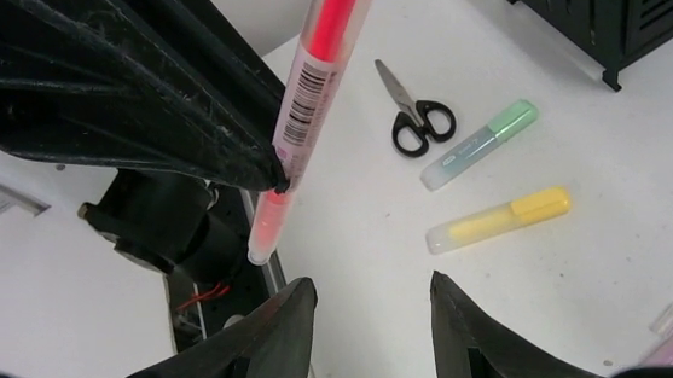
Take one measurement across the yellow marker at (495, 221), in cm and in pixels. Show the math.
Real size ≈ 12.1 cm
Edges: (427, 244), (570, 197)
Size in pixels = √((570 - 427)² + (244 - 197)²) = 151 px
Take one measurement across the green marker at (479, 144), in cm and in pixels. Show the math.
Real size ≈ 11.9 cm
Edges: (425, 184), (533, 106)
Size in pixels = √((533 - 425)² + (184 - 106)²) = 133 px
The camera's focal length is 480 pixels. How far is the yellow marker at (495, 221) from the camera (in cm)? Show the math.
Distance from the camera = focal length × real size / size in pixels = 480 × 12.1 / 151 = 38.5 cm
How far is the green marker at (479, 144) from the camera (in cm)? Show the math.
Distance from the camera = focal length × real size / size in pixels = 480 × 11.9 / 133 = 42.9 cm
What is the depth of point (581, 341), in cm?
33.6
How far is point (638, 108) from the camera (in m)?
0.402
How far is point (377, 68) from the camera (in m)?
0.543
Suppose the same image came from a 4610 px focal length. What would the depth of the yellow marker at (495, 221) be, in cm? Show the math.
Distance from the camera = focal length × real size / size in pixels = 4610 × 12.1 / 151 = 369.4 cm
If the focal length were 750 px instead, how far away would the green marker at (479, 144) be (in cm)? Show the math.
Distance from the camera = focal length × real size / size in pixels = 750 × 11.9 / 133 = 67.1 cm
